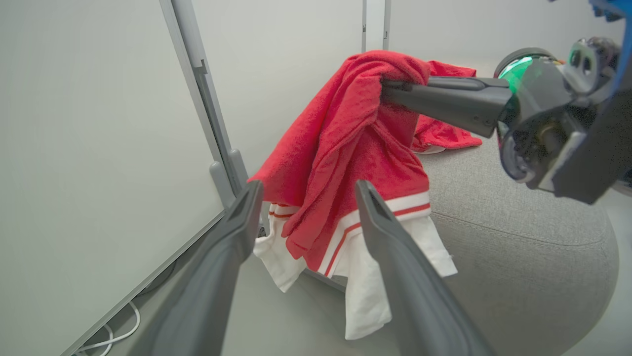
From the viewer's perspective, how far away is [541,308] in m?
0.27

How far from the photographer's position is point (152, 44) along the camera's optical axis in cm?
48.5

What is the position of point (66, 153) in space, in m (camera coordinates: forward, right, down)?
(0.401, -0.437, -0.030)

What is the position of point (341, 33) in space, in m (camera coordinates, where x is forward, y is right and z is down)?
(1.170, 0.124, -0.671)

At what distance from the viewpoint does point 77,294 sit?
453mm

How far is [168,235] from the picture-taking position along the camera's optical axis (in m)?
0.61

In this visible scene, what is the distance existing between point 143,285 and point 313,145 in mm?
649

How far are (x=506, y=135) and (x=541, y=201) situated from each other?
0.784 feet

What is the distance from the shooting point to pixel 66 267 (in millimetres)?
429

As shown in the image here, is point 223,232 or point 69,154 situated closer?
point 223,232

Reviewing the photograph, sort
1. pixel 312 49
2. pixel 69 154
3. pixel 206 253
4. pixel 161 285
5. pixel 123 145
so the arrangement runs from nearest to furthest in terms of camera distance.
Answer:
1. pixel 206 253
2. pixel 69 154
3. pixel 123 145
4. pixel 161 285
5. pixel 312 49

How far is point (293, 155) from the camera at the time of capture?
182 millimetres

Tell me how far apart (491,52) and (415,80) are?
4.329 ft

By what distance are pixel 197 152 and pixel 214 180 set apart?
0.10 m

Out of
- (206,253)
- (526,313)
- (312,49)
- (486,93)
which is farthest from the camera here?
(312,49)

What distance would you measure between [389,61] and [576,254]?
0.31m

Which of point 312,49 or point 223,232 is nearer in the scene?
point 223,232

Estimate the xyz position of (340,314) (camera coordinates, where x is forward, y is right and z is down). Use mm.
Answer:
(544, 55, 329)

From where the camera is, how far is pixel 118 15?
423mm

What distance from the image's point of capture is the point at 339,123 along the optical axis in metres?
0.17

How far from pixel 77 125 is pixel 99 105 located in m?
0.05

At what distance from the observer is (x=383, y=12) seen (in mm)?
1342

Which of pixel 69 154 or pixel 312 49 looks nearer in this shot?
pixel 69 154
